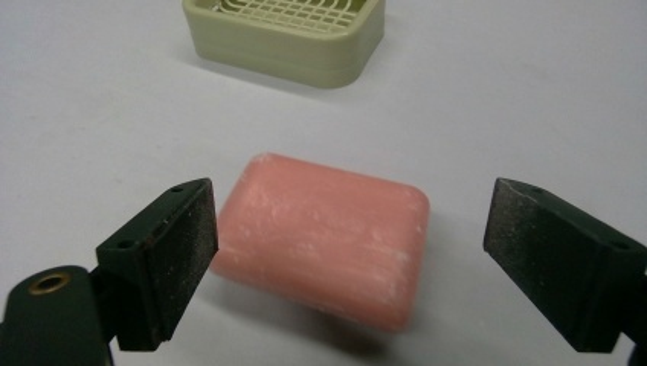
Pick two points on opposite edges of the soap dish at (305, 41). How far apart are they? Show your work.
Actual size ≈ 12.3 cm
Opposite edges: (194, 44), (377, 44)
Size in pixels = 377 − 194 = 183 px
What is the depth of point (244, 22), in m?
0.197
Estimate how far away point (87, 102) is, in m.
0.209
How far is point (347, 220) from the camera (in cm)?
12.3
